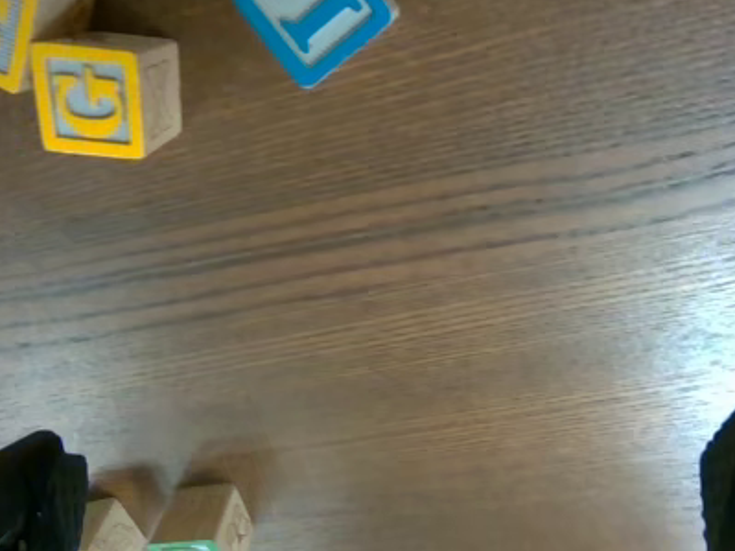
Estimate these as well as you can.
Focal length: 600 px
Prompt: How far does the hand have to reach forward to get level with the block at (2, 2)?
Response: 4 in

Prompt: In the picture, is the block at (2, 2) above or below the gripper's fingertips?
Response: Above

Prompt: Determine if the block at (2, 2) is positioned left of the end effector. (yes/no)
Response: Yes

